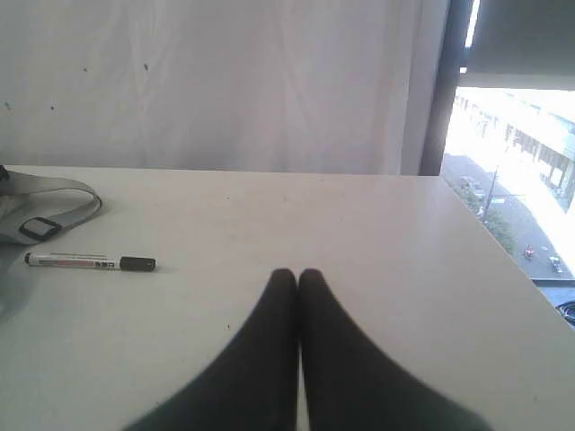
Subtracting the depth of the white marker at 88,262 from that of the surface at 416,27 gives 9 inches.
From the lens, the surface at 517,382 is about 14 inches away.
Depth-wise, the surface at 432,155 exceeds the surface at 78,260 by 20 inches.
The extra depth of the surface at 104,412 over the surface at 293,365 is 9 inches.
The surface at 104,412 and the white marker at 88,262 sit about 8 inches from each other.
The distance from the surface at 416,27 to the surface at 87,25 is 21 inches.
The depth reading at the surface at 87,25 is 28 inches.
